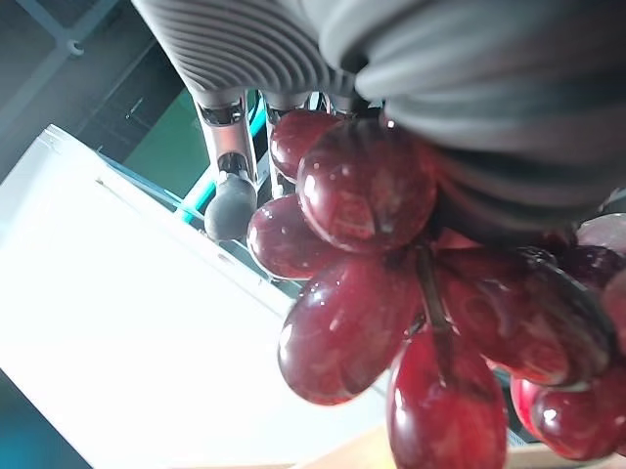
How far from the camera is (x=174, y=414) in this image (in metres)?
0.742

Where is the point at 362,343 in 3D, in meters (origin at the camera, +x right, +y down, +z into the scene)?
(0.009, 0.020, 0.068)

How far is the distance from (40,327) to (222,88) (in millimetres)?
1038

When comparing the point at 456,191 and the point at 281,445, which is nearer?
the point at 456,191

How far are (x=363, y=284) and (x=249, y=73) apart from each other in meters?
0.059

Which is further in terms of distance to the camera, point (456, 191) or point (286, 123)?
point (286, 123)

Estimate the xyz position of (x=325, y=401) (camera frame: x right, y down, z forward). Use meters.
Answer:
(0.001, 0.036, 0.074)

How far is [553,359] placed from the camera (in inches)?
2.46

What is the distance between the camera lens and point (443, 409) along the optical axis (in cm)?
6.5

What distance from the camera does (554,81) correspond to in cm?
4.2

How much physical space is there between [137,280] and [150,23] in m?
0.832

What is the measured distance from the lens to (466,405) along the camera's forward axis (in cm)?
6.6

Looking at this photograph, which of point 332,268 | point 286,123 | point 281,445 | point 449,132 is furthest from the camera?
point 281,445

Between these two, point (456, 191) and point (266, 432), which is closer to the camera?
point (456, 191)

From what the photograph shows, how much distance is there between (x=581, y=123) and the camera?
0.043m

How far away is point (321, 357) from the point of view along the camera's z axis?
0.068m

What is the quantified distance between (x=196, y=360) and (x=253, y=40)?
79.5 centimetres

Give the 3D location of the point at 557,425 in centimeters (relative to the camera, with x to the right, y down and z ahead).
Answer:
(5.5, 4.0, 7.2)

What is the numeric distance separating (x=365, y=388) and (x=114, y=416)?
0.945 meters

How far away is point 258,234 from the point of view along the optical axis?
0.084 m

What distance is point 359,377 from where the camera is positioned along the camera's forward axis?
7.1 cm

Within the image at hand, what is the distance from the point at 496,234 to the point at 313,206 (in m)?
0.040

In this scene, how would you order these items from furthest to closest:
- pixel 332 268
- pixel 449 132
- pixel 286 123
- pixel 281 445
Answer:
pixel 281 445 → pixel 286 123 → pixel 332 268 → pixel 449 132
